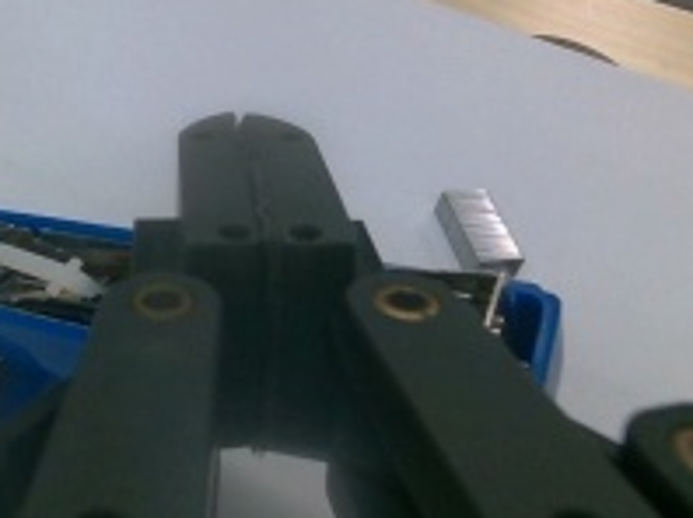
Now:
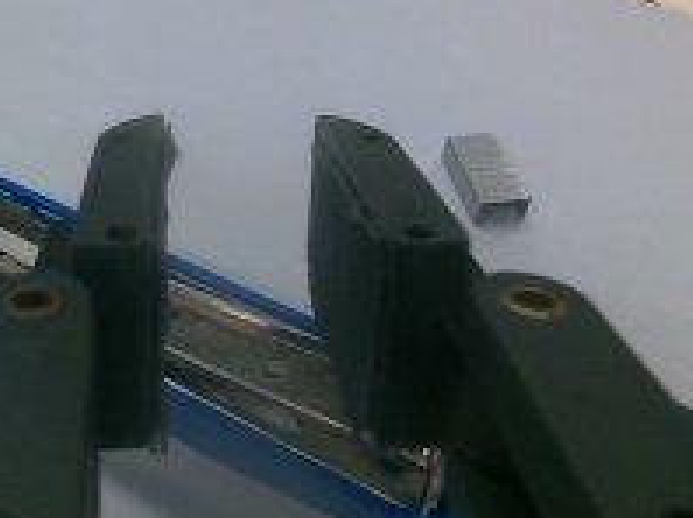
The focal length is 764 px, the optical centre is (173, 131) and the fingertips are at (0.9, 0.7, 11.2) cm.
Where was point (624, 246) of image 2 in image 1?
[608, 308]
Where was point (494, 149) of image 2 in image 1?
[486, 206]
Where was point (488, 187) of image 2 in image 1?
[483, 244]
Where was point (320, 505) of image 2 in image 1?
out of view
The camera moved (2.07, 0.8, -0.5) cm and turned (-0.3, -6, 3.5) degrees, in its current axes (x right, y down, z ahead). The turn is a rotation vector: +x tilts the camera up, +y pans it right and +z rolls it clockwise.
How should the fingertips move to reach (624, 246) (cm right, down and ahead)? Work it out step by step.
Same point in image 1: (608, 308)
Lens distortion: small
Without the rotation = (608, 308) rotated by (0.3, 6, -3.5) degrees = (731, 285)
Shift in x = 731 - 624 = 107 px
Pixels from centre = 731 - 173 = 558 px
Depth = (focal length * move right - pixels from centre * move ahead) / shift = (764 * 2.07 - 558 * (-0.5)) / 107 = (1581.48 - (-279)) / 107 = 1860.48 / 107 = 17.4 cm
Right of the camera = (x - centre x) * depth / focal length = (624 - 173) * 17.4 / 764 = 10.3 cm
Down from the camera = (y - centre y) * depth / focal length = (246 - 131) * 17.4 / 764 = 2.6 cm
From the fingertips = (right, down, depth) - fingertips = (10.3, 2.6, 17.4) - (0.9, 0.7, 11.2) = (9.4, 1.9, 6.2) cm
Would the fingertips close on that exact spot? no
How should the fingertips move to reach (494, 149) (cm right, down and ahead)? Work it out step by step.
Same point in image 1: (486, 206)
Lens distortion: small
Without the rotation = (486, 206) rotated by (0.3, 6, -3.5) degrees = (588, 183)
Shift in x = 588 - 494 = 94 px
Pixels from centre = 588 - 173 = 415 px
Depth = (focal length * move right - pixels from centre * move ahead) / shift = (764 * 2.07 - 415 * (-0.5)) / 94 = (1581.48 - (-207.5)) / 94 = 1788.98 / 94 = 19.0 cm
Right of the camera = (x - centre x) * depth / focal length = (494 - 173) * 19.0 / 764 = 8.0 cm
Down from the camera = (y - centre y) * depth / focal length = (149 - 131) * 19.0 / 764 = 0.4 cm
From the fingertips = (right, down, depth) - fingertips = (8.0, 0.4, 19.0) - (0.9, 0.7, 11.2) = (7.1, -0.3, 7.8) cm
Would the fingertips close on that exact spot? no
